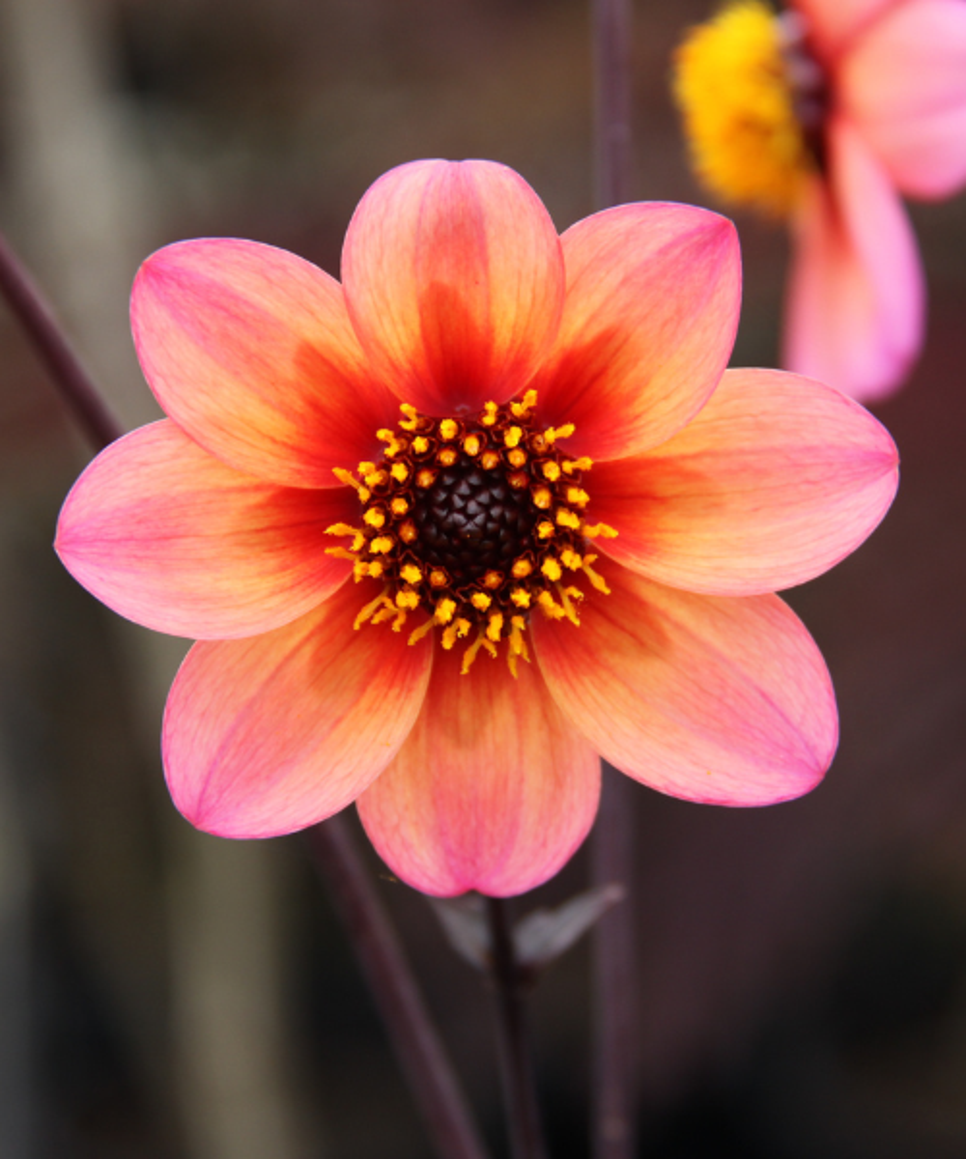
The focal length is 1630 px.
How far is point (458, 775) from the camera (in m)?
0.15
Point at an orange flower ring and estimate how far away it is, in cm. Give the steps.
Pixel: (472, 528)
Opposite edges: (329, 534), (611, 528)
Apparent size = √((611 − 329)² + (534 − 528)²) = 282 px
True size ≈ 2.8 cm
Depth = focal length × true size ÷ apparent size = 1630 × 2.8 ÷ 282 = 16.2 cm
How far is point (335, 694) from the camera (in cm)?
15.6
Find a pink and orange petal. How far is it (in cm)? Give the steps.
Pixel: (483, 787)
Opposite edges: (422, 889), (543, 682)
Apparent size = √((543 − 422)² + (889 − 682)²) = 240 px
True size ≈ 2.3 cm
Depth = focal length × true size ÷ apparent size = 1630 × 2.3 ÷ 240 = 15.6 cm
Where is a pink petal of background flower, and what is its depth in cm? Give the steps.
Pixel: (854, 277)
Opposite edges: (851, 126), (858, 398)
Apparent size = √((858 − 851)² + (398 − 126)²) = 272 px
True size ≈ 3.6 cm
Depth = focal length × true size ÷ apparent size = 1630 × 3.6 ÷ 272 = 21.6 cm
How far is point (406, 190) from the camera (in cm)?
14.6
